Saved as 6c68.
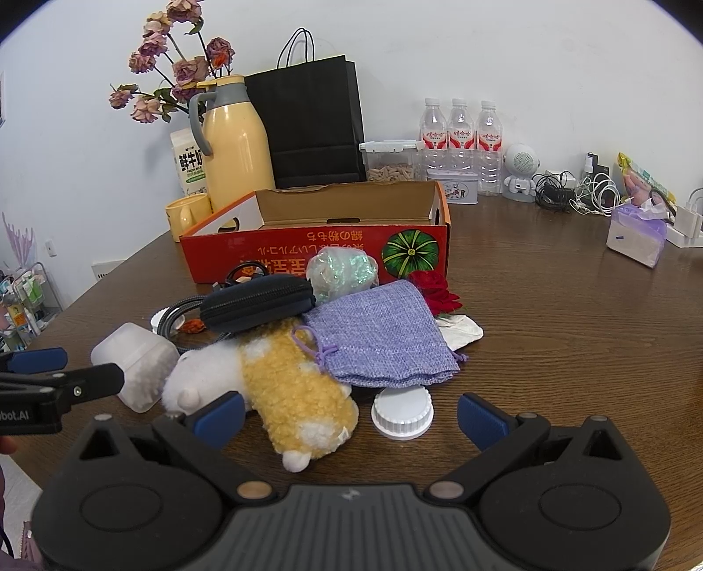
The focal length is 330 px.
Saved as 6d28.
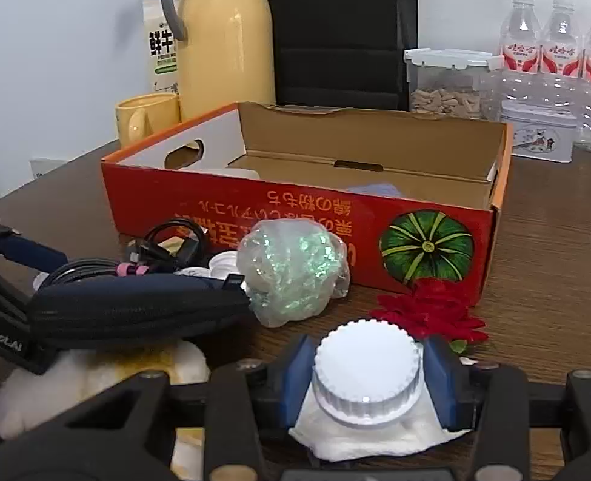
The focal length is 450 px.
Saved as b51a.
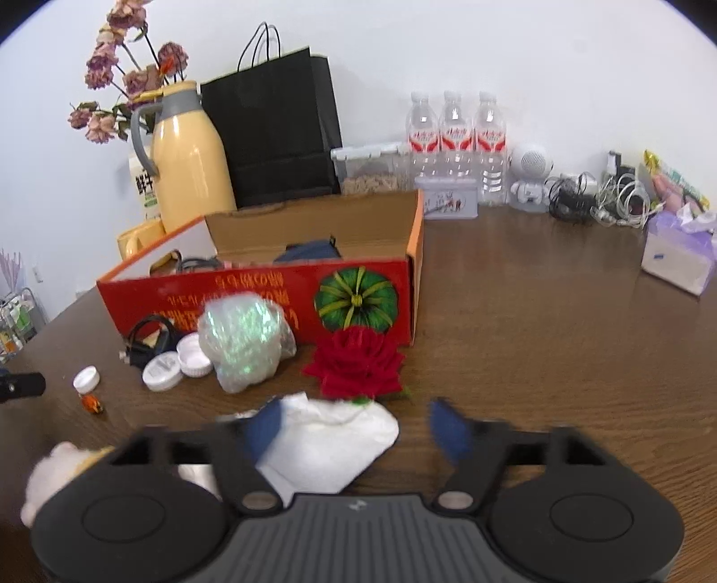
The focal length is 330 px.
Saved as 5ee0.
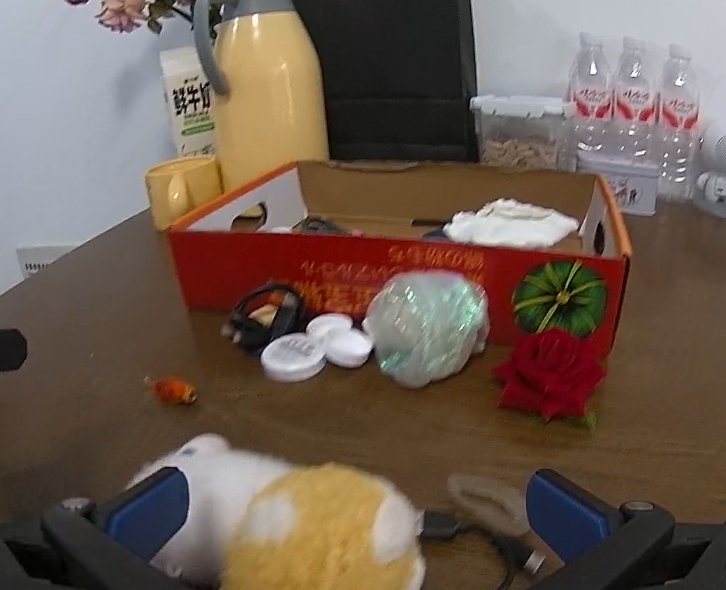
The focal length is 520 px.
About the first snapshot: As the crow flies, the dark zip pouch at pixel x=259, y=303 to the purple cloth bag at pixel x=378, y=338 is 3.1 inches.
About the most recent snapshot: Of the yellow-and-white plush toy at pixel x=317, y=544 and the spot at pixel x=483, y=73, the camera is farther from the spot at pixel x=483, y=73.
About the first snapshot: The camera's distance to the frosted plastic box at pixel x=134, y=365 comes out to 8.7 inches.
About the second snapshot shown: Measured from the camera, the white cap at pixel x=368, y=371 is 5.0 inches away.
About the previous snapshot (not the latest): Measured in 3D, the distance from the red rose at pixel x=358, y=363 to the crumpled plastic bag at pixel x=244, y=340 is 2.9 inches.
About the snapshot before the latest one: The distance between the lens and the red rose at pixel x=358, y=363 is 7.5 inches.
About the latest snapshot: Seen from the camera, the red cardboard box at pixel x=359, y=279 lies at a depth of 13.5 inches.
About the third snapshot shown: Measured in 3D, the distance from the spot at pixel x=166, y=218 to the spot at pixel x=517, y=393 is 22.6 inches.
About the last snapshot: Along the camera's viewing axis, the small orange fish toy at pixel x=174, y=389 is 11.7 inches out.
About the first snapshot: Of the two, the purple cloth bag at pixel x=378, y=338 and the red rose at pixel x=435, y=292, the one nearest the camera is the purple cloth bag.
